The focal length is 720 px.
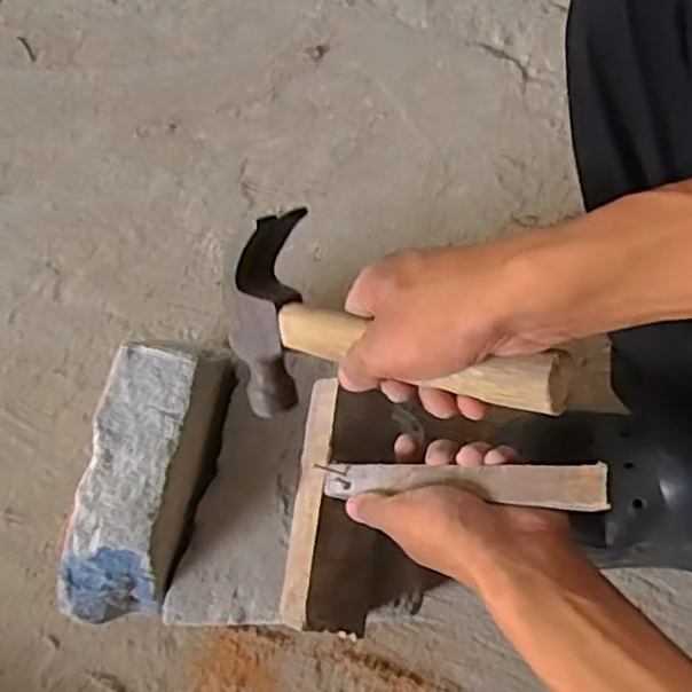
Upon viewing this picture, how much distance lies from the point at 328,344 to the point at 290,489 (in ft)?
0.606

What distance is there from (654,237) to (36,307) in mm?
541

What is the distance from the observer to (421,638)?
57.9cm

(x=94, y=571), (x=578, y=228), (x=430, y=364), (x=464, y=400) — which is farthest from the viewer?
(x=94, y=571)

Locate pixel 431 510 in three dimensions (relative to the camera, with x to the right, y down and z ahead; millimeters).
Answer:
(45, 87, 384)

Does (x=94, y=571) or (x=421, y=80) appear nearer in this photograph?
(x=94, y=571)

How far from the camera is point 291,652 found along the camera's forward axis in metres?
0.579

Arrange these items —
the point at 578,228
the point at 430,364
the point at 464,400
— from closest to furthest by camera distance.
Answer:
the point at 578,228
the point at 430,364
the point at 464,400

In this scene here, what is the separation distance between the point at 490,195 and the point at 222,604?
414 millimetres

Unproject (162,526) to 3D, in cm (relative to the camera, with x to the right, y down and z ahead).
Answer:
(-12.4, 12.2, 48.7)

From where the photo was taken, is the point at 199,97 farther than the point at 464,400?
Yes

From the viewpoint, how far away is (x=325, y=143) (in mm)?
669

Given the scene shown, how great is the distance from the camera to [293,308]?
411 mm

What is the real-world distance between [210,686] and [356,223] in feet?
1.336

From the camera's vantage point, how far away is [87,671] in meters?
0.579

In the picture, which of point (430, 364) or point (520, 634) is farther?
point (520, 634)

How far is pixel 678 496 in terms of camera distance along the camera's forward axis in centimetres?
50.3

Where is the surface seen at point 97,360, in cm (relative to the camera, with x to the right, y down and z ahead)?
(-21.7, 1.3, 63.2)

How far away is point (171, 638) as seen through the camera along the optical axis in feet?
1.910

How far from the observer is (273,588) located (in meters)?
0.526

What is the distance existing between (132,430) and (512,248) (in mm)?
313

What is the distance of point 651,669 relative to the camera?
315 mm

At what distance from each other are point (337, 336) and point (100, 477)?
0.709 ft
